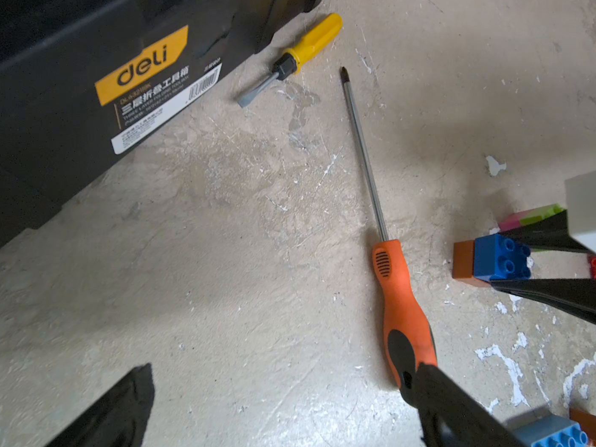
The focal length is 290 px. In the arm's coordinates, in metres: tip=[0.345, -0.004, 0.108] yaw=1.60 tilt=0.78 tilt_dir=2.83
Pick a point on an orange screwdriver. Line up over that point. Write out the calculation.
Orange screwdriver: pixel (408, 330)
Where the gripper would land: (240, 342)
Gap right in the image ≈ 0.110 m
Gap up in the image ≈ 0.006 m
Image right, in the arm's axes = (cos(yaw), sin(yaw)) = (cos(1.60), sin(1.60)) = (-0.029, 1.000)
Image up, in the arm's axes = (-sin(yaw), cos(yaw)) = (-1.000, -0.029)
Move = gap right × image right + gap up × image up = 0.110 × (-0.029, 1.000) + 0.006 × (-1.000, -0.029) = (-0.009, 0.110) m
New position = tip + move = (0.345, -0.004) + (-0.009, 0.110) = (0.336, 0.106) m
Length of the move = √((-0.009)² + 0.110²) = 0.110 m
Lined up before the move (within 0.02 m)? 0.110 ≥ 0.02, so no
